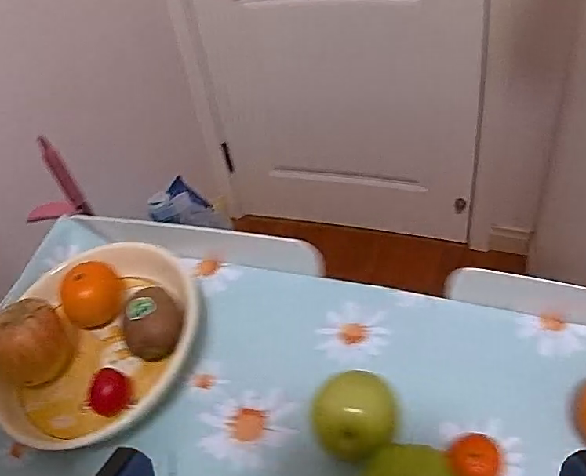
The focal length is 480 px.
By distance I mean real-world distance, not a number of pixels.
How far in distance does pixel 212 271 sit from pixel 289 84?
96.5cm

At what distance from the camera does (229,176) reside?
61.74 inches

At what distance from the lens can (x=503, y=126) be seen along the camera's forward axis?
1112mm

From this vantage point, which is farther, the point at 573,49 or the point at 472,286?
the point at 573,49

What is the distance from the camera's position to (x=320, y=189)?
4.893 ft

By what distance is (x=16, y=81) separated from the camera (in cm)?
82.0

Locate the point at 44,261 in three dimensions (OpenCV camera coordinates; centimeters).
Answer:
(-24.3, 1.4, 42.6)

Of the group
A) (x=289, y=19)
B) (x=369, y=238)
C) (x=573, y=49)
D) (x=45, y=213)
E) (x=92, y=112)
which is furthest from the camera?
(x=369, y=238)

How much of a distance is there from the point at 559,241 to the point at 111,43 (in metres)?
1.092

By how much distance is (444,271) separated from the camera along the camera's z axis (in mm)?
1363

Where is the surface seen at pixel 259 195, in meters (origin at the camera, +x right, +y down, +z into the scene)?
(-0.112, -0.141, 1.597)

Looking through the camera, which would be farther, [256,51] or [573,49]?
[256,51]

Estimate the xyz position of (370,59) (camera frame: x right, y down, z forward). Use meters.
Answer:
(0.180, -0.451, 1.137)

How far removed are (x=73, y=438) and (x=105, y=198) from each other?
0.928 m

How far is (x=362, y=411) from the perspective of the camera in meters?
0.254

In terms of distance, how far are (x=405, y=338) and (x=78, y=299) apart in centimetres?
26.3

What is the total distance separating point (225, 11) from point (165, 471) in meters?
1.170

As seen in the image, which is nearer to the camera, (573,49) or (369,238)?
(573,49)

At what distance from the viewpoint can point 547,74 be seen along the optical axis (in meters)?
0.971

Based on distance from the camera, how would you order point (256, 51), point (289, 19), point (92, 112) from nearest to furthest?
point (92, 112)
point (289, 19)
point (256, 51)

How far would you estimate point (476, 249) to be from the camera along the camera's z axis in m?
1.401

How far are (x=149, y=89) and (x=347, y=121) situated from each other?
0.541 meters

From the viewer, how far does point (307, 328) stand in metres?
0.359
